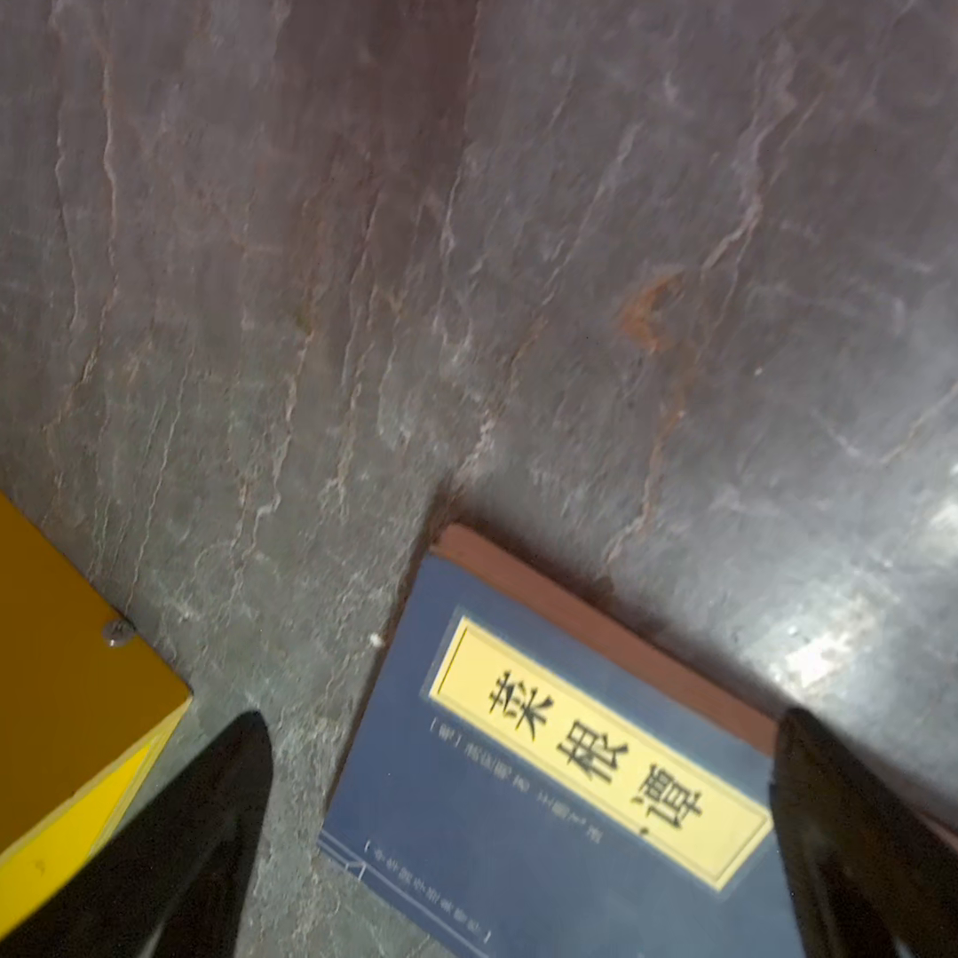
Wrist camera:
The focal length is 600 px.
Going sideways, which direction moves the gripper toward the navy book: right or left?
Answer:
right
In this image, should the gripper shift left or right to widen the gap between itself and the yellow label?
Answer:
left
